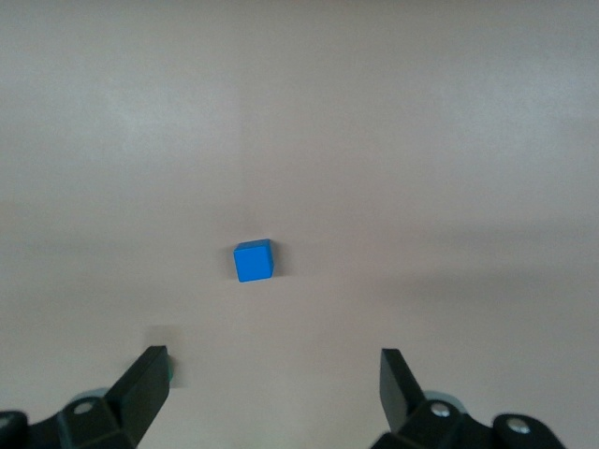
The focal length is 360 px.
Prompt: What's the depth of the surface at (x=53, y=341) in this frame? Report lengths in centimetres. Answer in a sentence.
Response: The range from the camera to the surface at (x=53, y=341) is 62.1 cm.

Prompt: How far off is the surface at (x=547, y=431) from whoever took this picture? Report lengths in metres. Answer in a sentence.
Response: Looking through the camera, the surface at (x=547, y=431) is about 0.101 m away.

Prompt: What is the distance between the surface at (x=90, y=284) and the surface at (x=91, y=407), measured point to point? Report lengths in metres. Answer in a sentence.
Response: The estimated distance from the surface at (x=91, y=407) to the surface at (x=90, y=284) is 0.571 m.

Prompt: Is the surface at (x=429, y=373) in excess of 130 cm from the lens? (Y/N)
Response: N

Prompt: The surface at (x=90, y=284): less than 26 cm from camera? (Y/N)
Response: N

